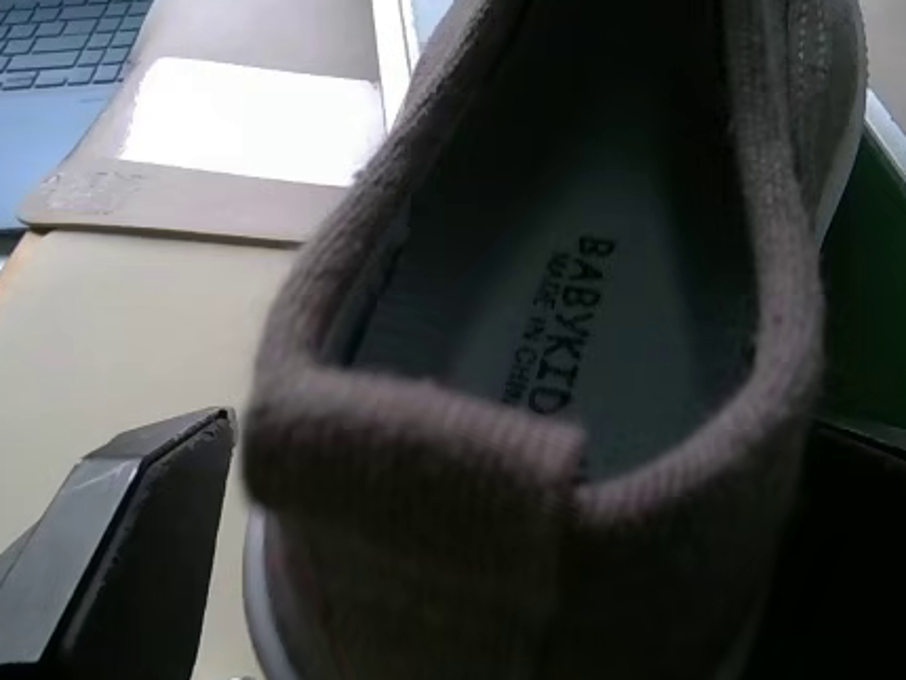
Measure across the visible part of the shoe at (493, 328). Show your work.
Physical span ≈ 4.5 cm
Edges: (287, 283), (813, 399)
Span in pixels = √((813 - 287)² + (399 - 283)²) = 539 px
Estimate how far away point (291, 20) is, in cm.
31.5
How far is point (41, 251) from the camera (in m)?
0.24
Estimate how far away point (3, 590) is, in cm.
6.3
